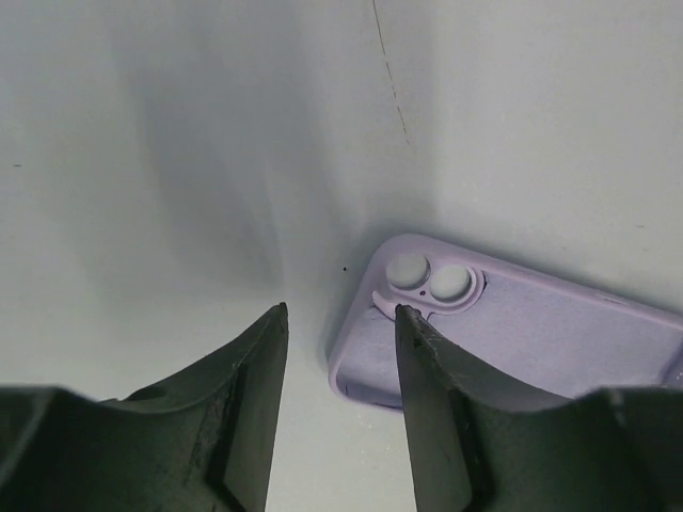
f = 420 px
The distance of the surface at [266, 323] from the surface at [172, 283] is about 5cm.
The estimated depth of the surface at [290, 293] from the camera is 16cm.
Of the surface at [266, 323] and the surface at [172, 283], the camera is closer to the surface at [266, 323].
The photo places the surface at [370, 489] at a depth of 21cm.
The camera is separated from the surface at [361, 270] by 16cm.
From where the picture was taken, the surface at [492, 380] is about 8cm away.
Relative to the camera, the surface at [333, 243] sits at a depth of 15cm.
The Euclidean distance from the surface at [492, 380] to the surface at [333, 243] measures 8cm.
